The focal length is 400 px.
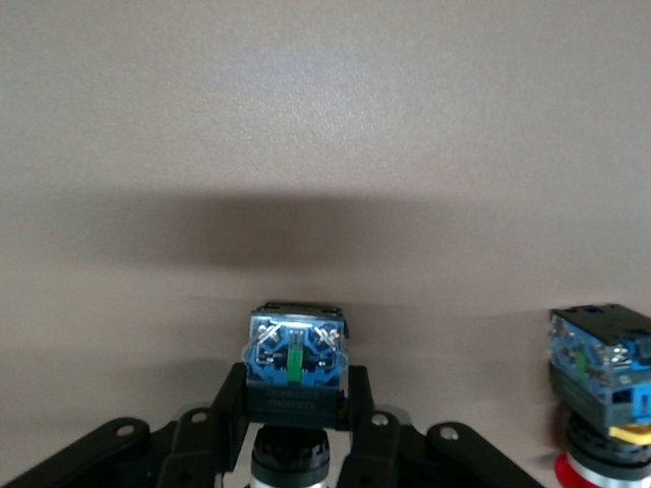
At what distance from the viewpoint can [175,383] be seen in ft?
0.56

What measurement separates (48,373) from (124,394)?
0.03 meters

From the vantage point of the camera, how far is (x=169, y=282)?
0.16 meters

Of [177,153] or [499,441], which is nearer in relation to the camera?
[177,153]

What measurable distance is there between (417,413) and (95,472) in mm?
130

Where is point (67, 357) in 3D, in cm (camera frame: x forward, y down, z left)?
(16.6, 4.8, 11.1)

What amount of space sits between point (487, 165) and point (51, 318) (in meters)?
0.19

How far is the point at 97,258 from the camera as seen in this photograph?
159 millimetres

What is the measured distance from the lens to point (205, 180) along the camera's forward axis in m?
0.15

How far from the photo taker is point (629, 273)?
6.68 inches

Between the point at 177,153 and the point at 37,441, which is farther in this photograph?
the point at 37,441

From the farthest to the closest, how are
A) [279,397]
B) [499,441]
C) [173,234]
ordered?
[499,441]
[173,234]
[279,397]

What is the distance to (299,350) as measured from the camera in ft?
0.46

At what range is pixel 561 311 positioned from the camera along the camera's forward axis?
0.554ft

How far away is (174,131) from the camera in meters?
0.15

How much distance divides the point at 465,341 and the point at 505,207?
6.0cm

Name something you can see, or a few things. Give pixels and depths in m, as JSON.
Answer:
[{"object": "red-capped button", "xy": [599, 402], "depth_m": 0.145}]

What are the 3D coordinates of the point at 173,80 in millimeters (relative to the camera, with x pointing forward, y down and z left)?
(147, -62, 58)
